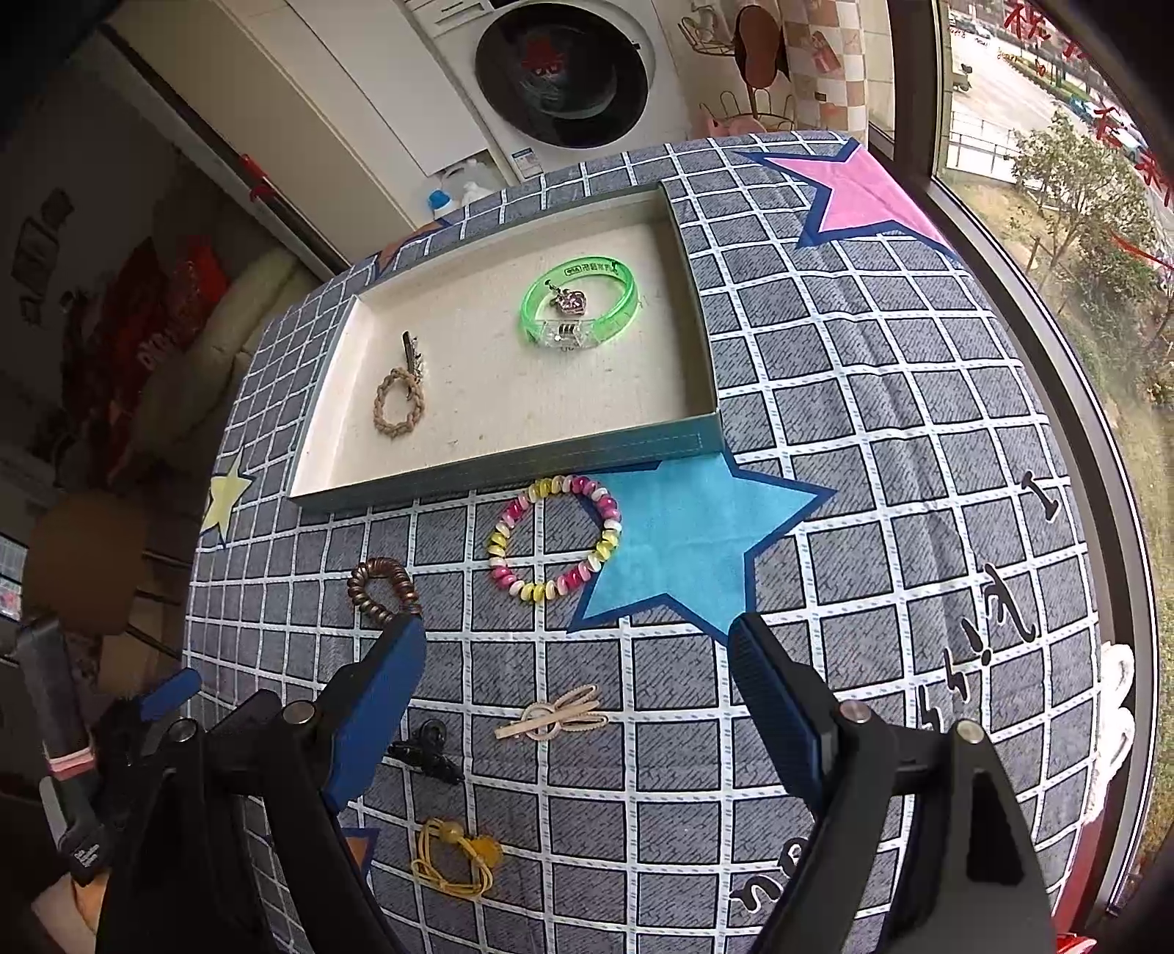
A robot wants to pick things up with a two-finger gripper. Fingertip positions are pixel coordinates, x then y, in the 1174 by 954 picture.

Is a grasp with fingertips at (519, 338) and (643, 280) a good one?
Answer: Yes

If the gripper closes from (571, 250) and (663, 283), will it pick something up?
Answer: No

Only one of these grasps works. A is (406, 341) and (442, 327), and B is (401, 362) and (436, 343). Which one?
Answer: B

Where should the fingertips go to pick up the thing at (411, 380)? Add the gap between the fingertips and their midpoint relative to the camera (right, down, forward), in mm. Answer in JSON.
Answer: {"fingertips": [[368, 408], [437, 369]], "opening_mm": 66, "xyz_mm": [-128, -83, 310]}

